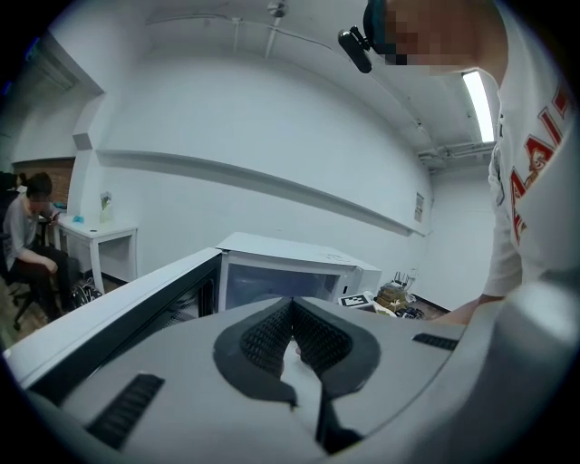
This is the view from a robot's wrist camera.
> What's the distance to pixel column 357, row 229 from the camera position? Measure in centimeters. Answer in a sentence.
It's roughly 178.0 centimetres from the lens.
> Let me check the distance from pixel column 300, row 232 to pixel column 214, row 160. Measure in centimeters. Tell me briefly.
About 110.9 centimetres apart.
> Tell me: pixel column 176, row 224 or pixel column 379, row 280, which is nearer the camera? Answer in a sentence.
I'd say pixel column 379, row 280.
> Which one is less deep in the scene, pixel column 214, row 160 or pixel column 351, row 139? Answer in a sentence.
Pixel column 214, row 160 is nearer.
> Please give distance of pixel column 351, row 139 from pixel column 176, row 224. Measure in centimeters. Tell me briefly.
About 217.0 centimetres apart.
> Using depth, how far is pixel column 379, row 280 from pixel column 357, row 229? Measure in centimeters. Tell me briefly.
Roughly 160.1 centimetres.
